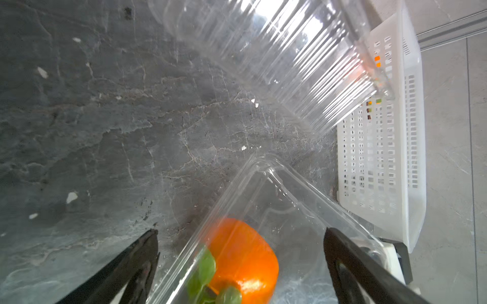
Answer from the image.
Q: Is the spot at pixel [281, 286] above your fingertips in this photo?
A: no
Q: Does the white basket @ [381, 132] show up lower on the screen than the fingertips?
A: no
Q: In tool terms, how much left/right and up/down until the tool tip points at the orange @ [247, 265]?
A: right: 0.4 centimeters, down: 4.0 centimeters
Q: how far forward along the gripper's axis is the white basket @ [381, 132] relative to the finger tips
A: approximately 17.8 centimeters
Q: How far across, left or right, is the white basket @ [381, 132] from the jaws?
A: right: 21.2 centimeters
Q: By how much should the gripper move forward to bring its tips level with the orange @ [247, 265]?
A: approximately 1.1 centimeters
